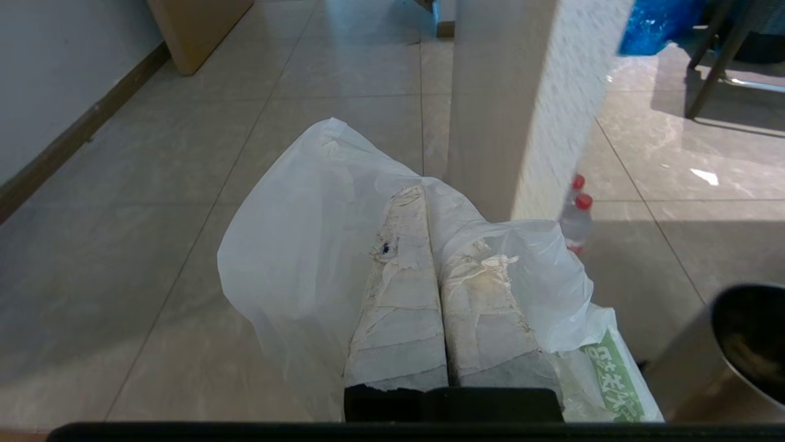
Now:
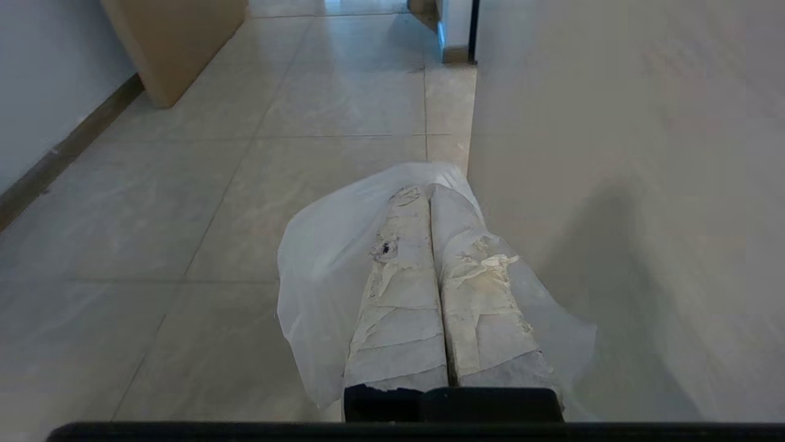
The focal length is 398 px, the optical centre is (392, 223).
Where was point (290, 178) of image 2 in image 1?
[303, 129]
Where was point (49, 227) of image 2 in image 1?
[96, 167]
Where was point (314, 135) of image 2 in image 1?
[323, 95]
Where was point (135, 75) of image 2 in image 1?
[162, 43]
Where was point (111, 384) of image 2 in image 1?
[163, 275]
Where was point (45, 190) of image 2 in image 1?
[89, 140]
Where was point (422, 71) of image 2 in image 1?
[418, 44]
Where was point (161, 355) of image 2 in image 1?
[202, 256]
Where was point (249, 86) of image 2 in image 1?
[262, 57]
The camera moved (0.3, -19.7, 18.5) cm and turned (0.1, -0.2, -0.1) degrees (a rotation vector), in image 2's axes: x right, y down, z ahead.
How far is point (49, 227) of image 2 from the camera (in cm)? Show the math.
In image 1: (96, 167)
Lens distortion: small
With the camera's turn undone = (96, 167) rotated by (-0.1, 0.2, 0.1) degrees = (98, 167)
Parallax in y = 167 - 227 = -60 px
Pixels from centre = 167 - 223 = -56 px
Depth = (focal length · move down - pixels from centre · move ahead) / parallax = (398 · (-19.7) - (-56) · 18.5) / (-60) = (-7840.6 - (-1036)) / (-60) = -6804.6 / (-60) = 113.4 cm
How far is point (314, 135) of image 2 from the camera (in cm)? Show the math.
In image 1: (323, 95)
Lens distortion: small
With the camera's turn undone = (323, 95) rotated by (-0.1, 0.2, 0.1) degrees = (325, 96)
Parallax in y = 96 - 135 = -39 px
Pixels from centre = 96 - 223 = -127 px
Depth = (focal length · move down - pixels from centre · move ahead) / parallax = (398 · (-19.7) - (-127) · 18.5) / (-39) = (-7840.6 - (-2349.5)) / (-39) = -5491.1 / (-39) = 140.8 cm
